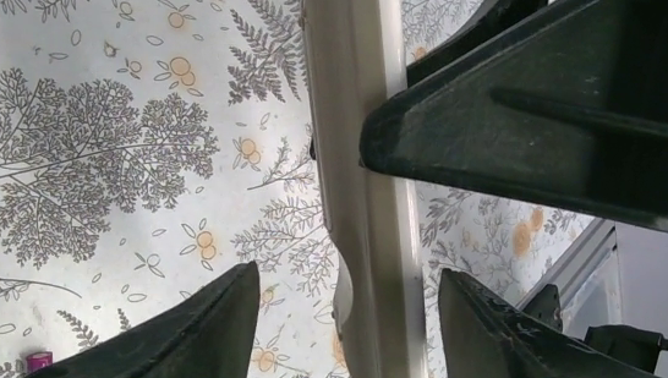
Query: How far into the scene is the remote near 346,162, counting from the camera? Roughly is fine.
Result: 13 cm
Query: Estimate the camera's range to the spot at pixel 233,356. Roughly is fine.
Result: 12 cm
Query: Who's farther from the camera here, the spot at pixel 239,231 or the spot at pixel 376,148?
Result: The spot at pixel 239,231
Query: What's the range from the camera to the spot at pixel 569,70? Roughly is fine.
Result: 13 cm
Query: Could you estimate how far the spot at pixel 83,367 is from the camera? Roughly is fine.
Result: 8 cm
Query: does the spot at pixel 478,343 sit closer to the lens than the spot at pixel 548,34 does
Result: Yes
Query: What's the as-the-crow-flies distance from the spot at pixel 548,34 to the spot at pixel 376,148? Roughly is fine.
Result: 5 cm
